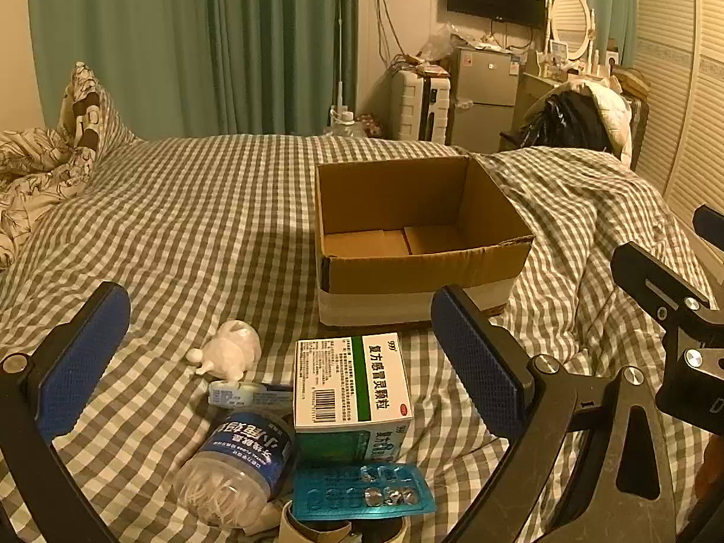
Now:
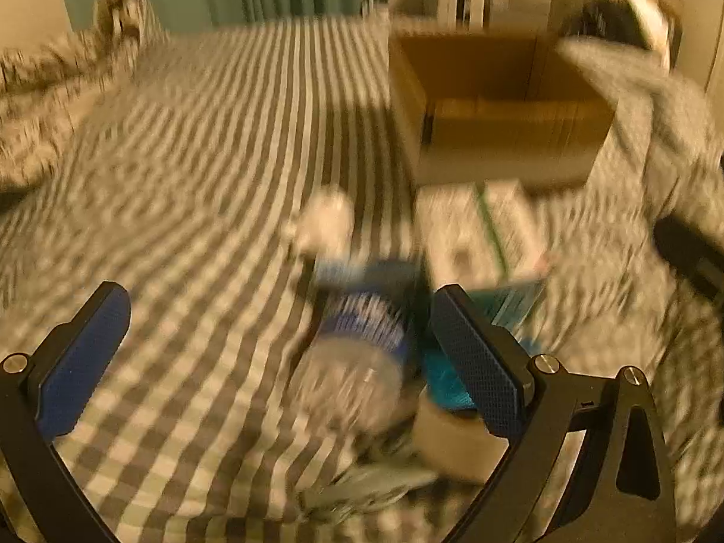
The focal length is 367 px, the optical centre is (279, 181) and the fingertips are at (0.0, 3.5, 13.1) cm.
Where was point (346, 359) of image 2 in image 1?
[221, 471]
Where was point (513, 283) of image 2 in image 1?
[374, 422]
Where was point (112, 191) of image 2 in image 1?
[53, 297]
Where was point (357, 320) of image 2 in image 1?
[232, 441]
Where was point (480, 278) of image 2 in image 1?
[341, 418]
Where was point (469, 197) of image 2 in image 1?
[344, 345]
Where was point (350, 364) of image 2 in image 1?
[225, 476]
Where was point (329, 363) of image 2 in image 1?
[210, 472]
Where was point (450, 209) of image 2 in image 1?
[324, 355]
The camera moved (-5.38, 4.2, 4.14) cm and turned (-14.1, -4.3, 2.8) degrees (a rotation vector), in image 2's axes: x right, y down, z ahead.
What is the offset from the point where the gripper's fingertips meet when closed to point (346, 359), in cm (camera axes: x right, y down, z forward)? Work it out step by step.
In image 1: (221, 471)
Lens distortion: too large to triangulate
Depth by eye ≈ 18.6 cm
Right of the camera ≈ 3.7 cm
Down from the camera ≈ 9.9 cm
Offset = (right, down, depth) − fingertips = (3.7, 9.9, 18.6) − (0.0, 3.5, 13.1) = (3.7, 6.4, 5.5) cm
Between the fingers? no
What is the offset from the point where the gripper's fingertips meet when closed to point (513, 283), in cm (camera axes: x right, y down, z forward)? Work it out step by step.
In image 1: (374, 422)
Lens distortion: too large to triangulate
Depth by eye ≈ 17.2 cm
Right of the camera ≈ 13.3 cm
Down from the camera ≈ 5.8 cm
Offset = (right, down, depth) − fingertips = (13.3, 5.8, 17.2) − (0.0, 3.5, 13.1) = (13.3, 2.3, 4.1) cm
Between the fingers? no
